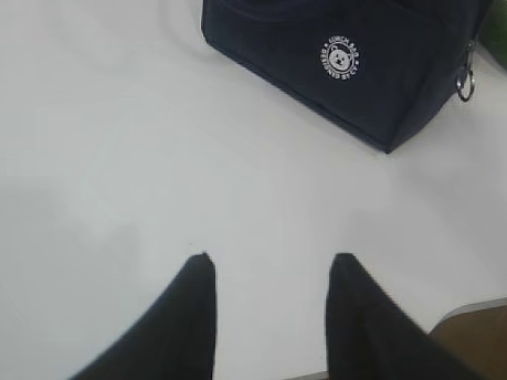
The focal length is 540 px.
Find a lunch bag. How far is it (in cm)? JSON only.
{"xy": [352, 4], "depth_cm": 37.4}
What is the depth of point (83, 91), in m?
0.479
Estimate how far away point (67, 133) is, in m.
0.450
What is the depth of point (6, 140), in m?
0.442
